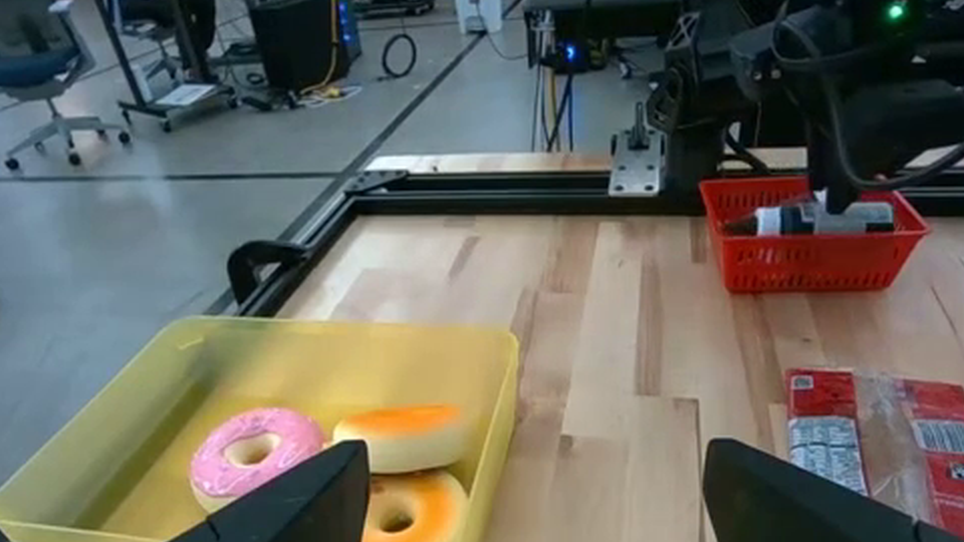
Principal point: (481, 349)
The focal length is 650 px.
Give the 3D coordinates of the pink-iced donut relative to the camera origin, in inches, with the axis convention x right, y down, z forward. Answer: (-5.3, 2.3, 16.2)
